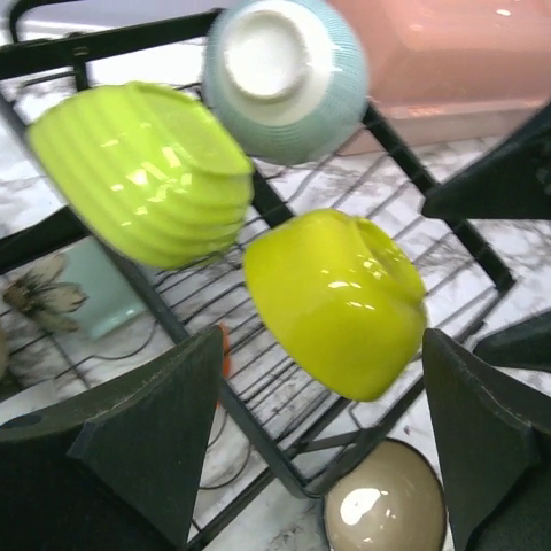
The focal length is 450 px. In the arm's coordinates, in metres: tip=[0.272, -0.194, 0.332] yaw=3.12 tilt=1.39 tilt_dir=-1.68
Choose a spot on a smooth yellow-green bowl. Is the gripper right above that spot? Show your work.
Smooth yellow-green bowl: pixel (336, 292)
Where the gripper would land: (192, 454)
Error right in the image ≈ 0.021 m
Error up in the image ≈ 0.037 m
Image right, in the arm's axes = (cos(yaw), sin(yaw)) = (cos(3.12), sin(3.12)) = (-1.000, 0.022)
Image up, in the arm's axes = (-sin(yaw), cos(yaw)) = (-0.022, -1.000)
Move = error right * image right + error up * image up = 0.021 * (-1.000, 0.022) + 0.037 * (-0.022, -1.000) = (-0.022, -0.037) m
New position = tip + move = (0.272, -0.194) + (-0.022, -0.037) = (0.250, -0.231) m
Distance to move = sqrt((-0.022)^2 + (-0.037)^2) = 0.043 m
Lined up (within 0.02 m)? 0.043 >= 0.02, so no
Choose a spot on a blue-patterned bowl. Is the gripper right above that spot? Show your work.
Blue-patterned bowl: pixel (286, 79)
Where the gripper would land: (192, 454)
Error right in the image ≈ -0.010 m (as if seen from straight overhead; perspective puts the point's pixel right of the landing spot)
Error up in the image ≈ 0.167 m
Image right, in the arm's axes = (cos(yaw), sin(yaw)) = (cos(3.12), sin(3.12)) = (-1.000, 0.022)
Image up, in the arm's axes = (-sin(yaw), cos(yaw)) = (-0.022, -1.000)
Move = error right * image right + error up * image up = -0.010 * (-1.000, 0.022) + 0.167 * (-0.022, -1.000) = (0.006, -0.167) m
New position = tip + move = (0.272, -0.194) + (0.006, -0.167) = (0.278, -0.361) m
Distance to move = sqrt(0.006^2 + (-0.167)^2) = 0.167 m
Lined up (within 0.02 m)? 0.167 >= 0.02, so no
